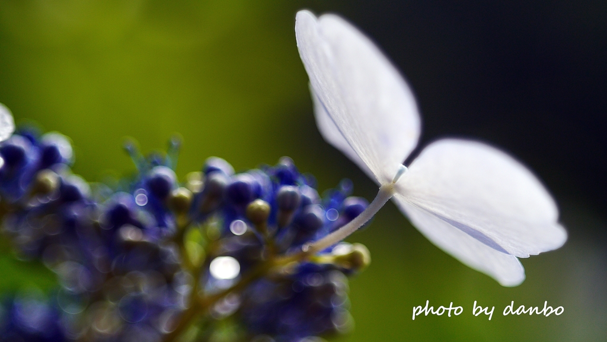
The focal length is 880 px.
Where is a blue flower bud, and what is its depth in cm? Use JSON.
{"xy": [287, 203], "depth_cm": 9.7}
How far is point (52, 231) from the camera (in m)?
0.11
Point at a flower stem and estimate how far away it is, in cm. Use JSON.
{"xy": [352, 223], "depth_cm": 9.2}
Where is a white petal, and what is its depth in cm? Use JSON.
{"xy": [359, 91], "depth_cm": 8.8}
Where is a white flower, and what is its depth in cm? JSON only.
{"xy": [443, 171], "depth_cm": 8.8}
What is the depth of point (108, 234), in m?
0.10
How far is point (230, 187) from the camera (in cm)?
9.8
